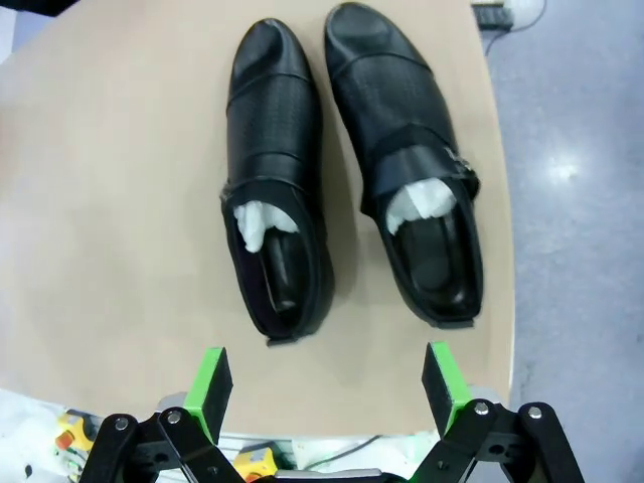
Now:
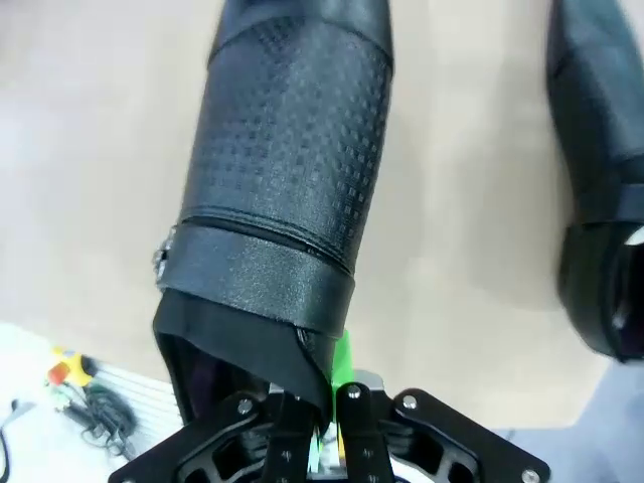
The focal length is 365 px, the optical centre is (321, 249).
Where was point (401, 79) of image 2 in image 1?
hidden
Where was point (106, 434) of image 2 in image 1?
out of view
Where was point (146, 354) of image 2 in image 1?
[116, 398]
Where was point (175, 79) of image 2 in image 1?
[99, 181]
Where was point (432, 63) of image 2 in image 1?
hidden
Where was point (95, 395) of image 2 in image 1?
hidden
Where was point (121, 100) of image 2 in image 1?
[69, 200]
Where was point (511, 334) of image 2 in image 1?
[384, 331]
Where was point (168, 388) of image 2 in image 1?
hidden
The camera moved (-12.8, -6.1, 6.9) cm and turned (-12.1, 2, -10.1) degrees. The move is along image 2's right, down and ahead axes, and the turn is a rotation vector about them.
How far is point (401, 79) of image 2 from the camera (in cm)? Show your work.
In image 1: hidden, so can't triangulate
Depth by eye ≈ 22.9 cm
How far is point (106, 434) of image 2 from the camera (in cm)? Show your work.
In image 1: out of view, so can't triangulate
Depth by eye ≈ 67.8 cm
